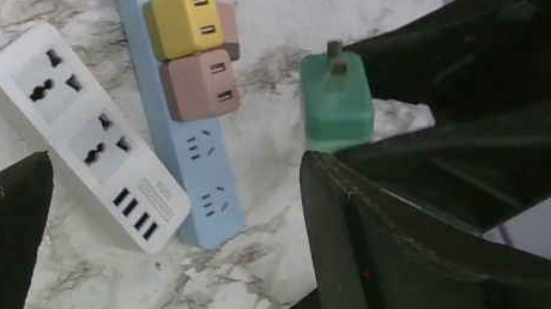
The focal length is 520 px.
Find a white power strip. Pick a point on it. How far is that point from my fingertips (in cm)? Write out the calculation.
Where the fingertips would meet: at (175, 162), depth: about 14.9 cm
White power strip: at (38, 85), depth: about 29.4 cm
Ahead = object depth - fingertip depth = 29.4 - 14.9 = 14.5 cm
Right of the fingertips: about -8.5 cm
Down from the fingertips: about -2.5 cm
Distance = sqrt(ahead^2 + right^2 + down^2) = sqrt(14.5^2 + (-8.5)^2 + (-2.5)^2) = 17.0 cm
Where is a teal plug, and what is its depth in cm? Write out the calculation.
Location: (332, 72)
Opposite edges: (330, 42), (341, 147)
Size in the image = sqrt((341 - 330)^2 + (147 - 42)^2) = 106 px
Actual size: about 4.4 cm
Distance = focal length * actual size / size in the image = 520 * 4.4 / 106 = 21.6 cm
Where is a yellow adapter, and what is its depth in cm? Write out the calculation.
Location: (183, 19)
Opposite edges: (148, 31), (218, 13)
Size in the image = sqrt((218 - 148)^2 + (31 - 13)^2) = 72 px
Actual size: about 4.8 cm
Distance = focal length * actual size / size in the image = 520 * 4.8 / 72 = 34.7 cm
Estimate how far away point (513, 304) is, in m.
0.051
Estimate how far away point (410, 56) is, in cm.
23.2
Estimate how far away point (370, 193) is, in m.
0.108
